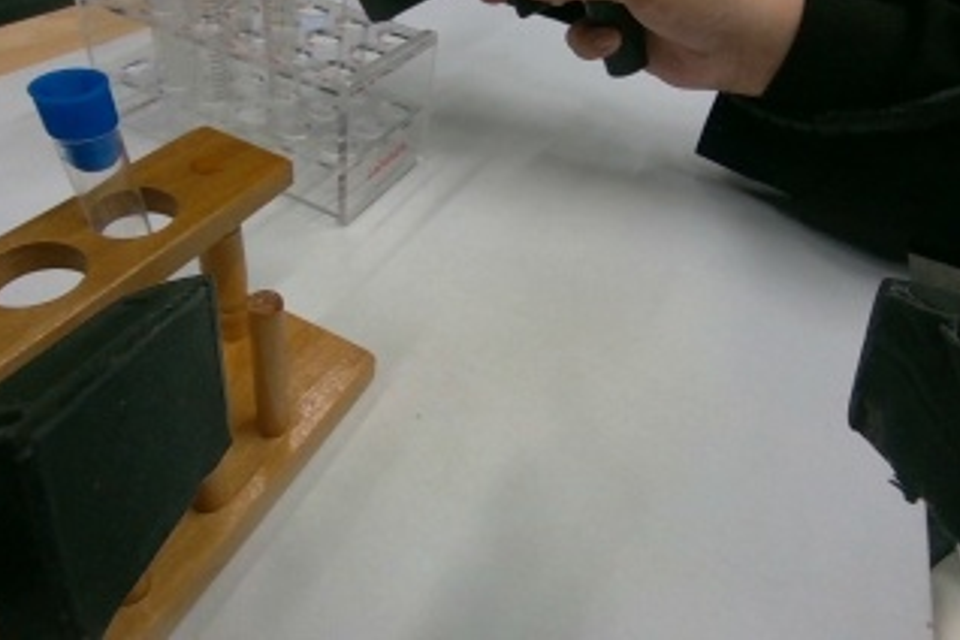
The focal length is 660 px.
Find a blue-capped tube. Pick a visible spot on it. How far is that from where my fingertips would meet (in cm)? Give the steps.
Where the fingertips would meet: pixel (532, 322), depth ≈ 11.4 cm
Blue-capped tube: pixel (70, 92), depth ≈ 14.7 cm
Ahead = object depth - fingertip depth = 14.7 - 11.4 = 3.3 cm
Right of the fingertips ≈ -10.1 cm
Down from the fingertips ≈ -5.0 cm
Straight-line distance = √(ahead² + right² + down²) = √(3.3² + (-10.1)² + (-5.0)²) = 11.7 cm
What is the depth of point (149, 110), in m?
0.340
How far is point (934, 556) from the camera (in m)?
0.229
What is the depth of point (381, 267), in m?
0.300
